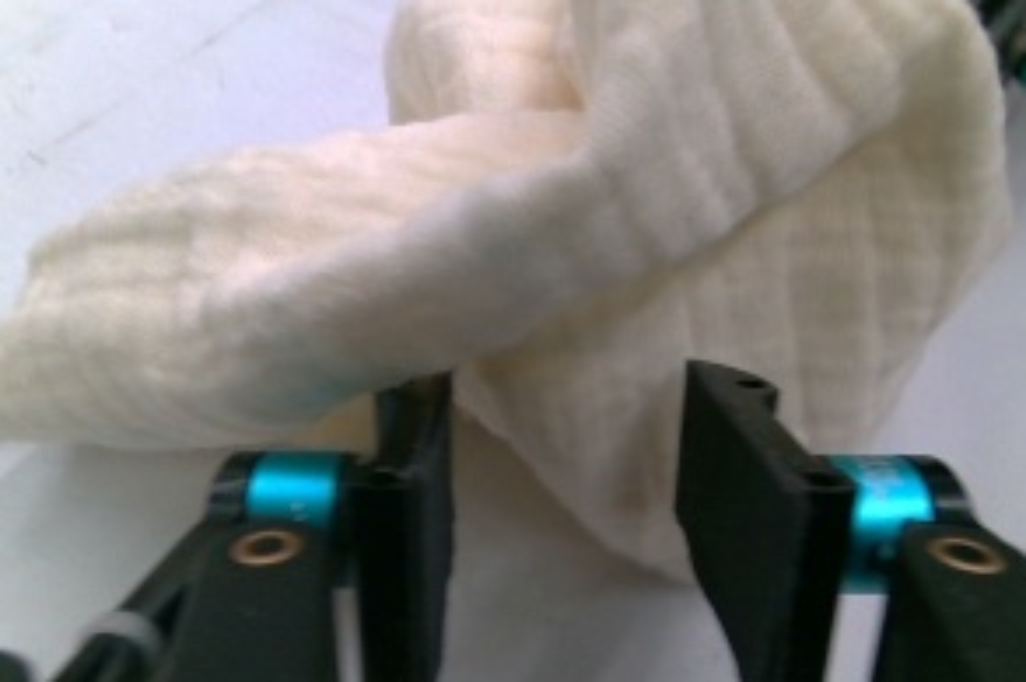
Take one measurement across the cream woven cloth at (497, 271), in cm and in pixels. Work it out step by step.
Physical size: about 14.4 cm
Opposite edges: (29, 271), (975, 271)
Apparent size = 975 - 29 = 946 px
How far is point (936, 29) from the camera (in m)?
0.09
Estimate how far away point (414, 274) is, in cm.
8.4
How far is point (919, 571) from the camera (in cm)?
6.6
